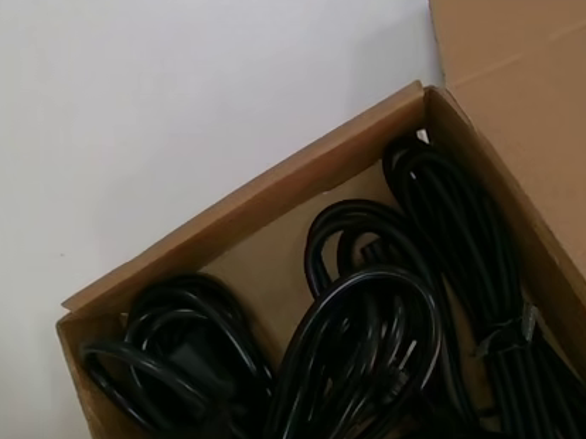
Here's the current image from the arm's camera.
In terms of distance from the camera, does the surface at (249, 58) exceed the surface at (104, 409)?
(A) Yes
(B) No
A
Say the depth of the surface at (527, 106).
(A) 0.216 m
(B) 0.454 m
A
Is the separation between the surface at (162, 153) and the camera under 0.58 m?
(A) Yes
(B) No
A
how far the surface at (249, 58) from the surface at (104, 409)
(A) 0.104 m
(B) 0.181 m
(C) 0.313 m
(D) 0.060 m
B
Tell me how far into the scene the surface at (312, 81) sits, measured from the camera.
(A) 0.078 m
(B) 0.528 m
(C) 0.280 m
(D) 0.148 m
C
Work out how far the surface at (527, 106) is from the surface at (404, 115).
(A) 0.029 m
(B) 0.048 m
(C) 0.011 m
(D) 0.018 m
B
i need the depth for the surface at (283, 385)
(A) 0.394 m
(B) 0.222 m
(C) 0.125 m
B
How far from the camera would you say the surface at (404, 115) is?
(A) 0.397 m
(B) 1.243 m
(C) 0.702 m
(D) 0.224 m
D
